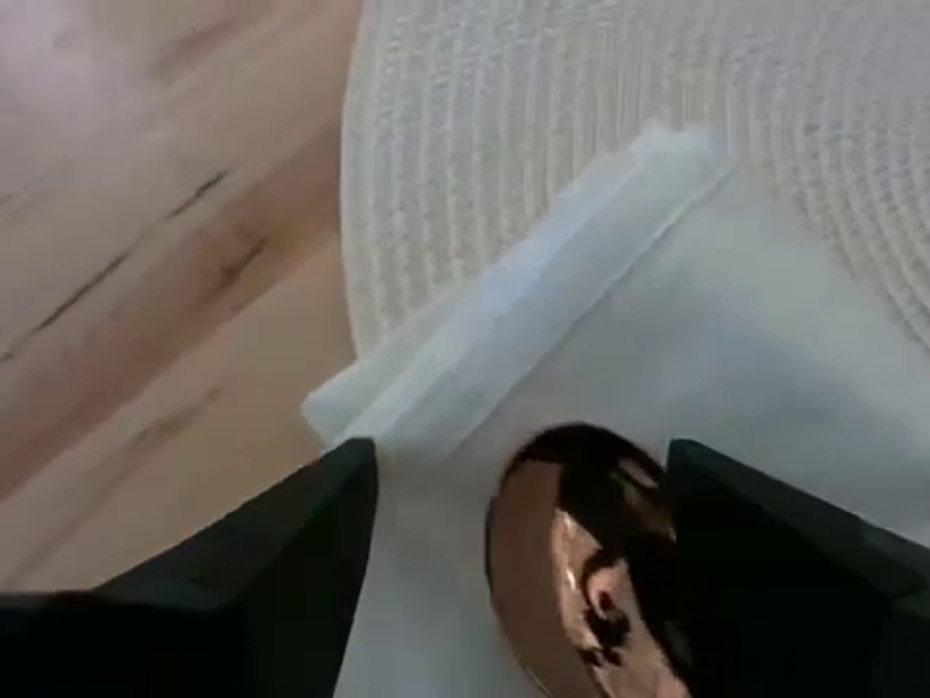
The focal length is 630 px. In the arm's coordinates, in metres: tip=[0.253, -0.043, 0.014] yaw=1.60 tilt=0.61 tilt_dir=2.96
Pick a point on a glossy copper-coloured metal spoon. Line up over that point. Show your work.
Glossy copper-coloured metal spoon: pixel (586, 563)
Where the gripper would land: (510, 468)
Gap right in the image ~ 0.013 m
Gap up in the image ~ -0.017 m
Image right, in the arm's axes = (cos(yaw), sin(yaw)) = (cos(1.60), sin(1.60)) = (-0.029, 1.000)
Image up, in the arm's axes = (-sin(yaw), cos(yaw)) = (-1.000, -0.029)
Move = gap right * image right + gap up * image up = 0.013 * (-0.029, 1.000) + (-0.017) * (-1.000, -0.029) = (0.017, 0.013) m
New position = tip + move = (0.253, -0.043) + (0.017, 0.013) = (0.270, -0.030) m
Length of the move = sqrt(0.017**2 + 0.013**2) = 0.021 m
Lined up before the move (within 0.02 m)? 0.021 >= 0.02, so no
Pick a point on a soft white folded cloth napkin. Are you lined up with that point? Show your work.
Soft white folded cloth napkin: pixel (690, 349)
Where the gripper would land: (510, 468)
Gap right in the image ~ 0.037 m
Gap up in the image ~ 0.024 m
Image right, in the arm's axes = (cos(yaw), sin(yaw)) = (cos(1.60), sin(1.60)) = (-0.029, 1.000)
Image up, in the arm's axes = (-sin(yaw), cos(yaw)) = (-1.000, -0.029)
Move = gap right * image right + gap up * image up = 0.037 * (-0.029, 1.000) + 0.024 * (-1.000, -0.029) = (-0.025, 0.036) m
New position = tip + move = (0.253, -0.043) + (-0.025, 0.036) = (0.228, -0.007) m
Length of the move = sqrt((-0.025)**2 + 0.036**2) = 0.044 m
Lined up (within 0.02 m)? 0.044 >= 0.02, so no
